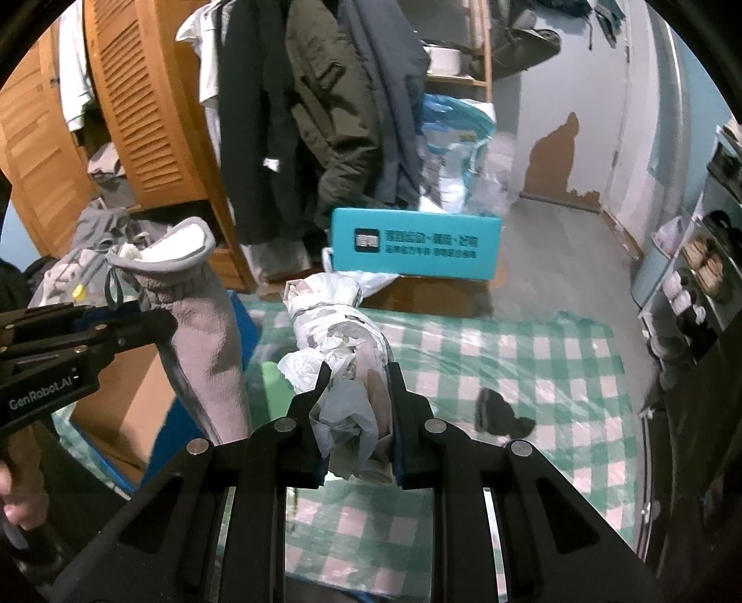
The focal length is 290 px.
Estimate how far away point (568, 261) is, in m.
1.028
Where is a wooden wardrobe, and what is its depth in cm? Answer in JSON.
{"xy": [140, 131], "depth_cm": 57.5}
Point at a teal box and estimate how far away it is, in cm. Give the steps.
Location: (416, 243)
Edges: (413, 275), (417, 211)
Apparent span = sqrt((417 - 413)**2 + (275 - 211)**2) = 64 px
True span ~ 13.2 cm
Distance = focal length * true span / apparent span = 290 * 13.2 / 64 = 59.8 cm
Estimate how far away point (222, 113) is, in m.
0.502
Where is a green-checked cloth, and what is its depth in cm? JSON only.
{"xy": [351, 535], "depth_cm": 24.8}
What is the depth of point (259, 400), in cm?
36.9
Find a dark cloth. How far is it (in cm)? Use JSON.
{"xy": [336, 112], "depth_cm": 47.2}
